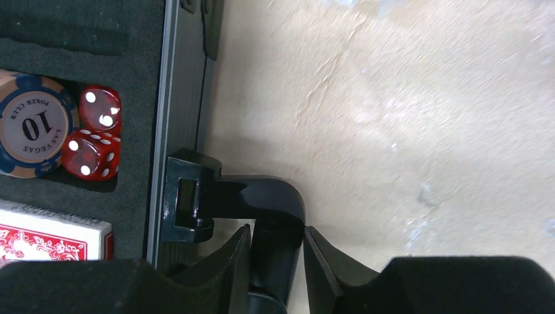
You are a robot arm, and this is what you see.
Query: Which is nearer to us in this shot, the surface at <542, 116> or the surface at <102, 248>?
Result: surface at <102, 248>
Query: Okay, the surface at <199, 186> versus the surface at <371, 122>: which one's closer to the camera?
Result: surface at <199, 186>
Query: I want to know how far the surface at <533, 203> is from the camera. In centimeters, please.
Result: 14.6
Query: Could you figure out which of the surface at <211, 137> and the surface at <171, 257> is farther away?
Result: surface at <211, 137>
